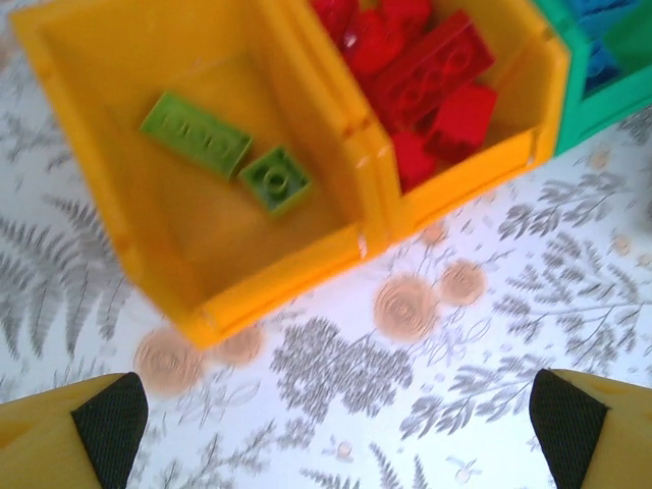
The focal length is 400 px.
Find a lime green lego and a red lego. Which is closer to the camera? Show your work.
Lime green lego: at (175, 122), depth ≈ 24.9 cm
Red lego: at (451, 55), depth ≈ 22.1 cm
Depths: 22.1 < 24.9
Closer to the camera: red lego
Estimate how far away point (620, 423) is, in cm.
6.6
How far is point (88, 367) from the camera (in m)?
0.23
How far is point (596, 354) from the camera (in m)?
0.26
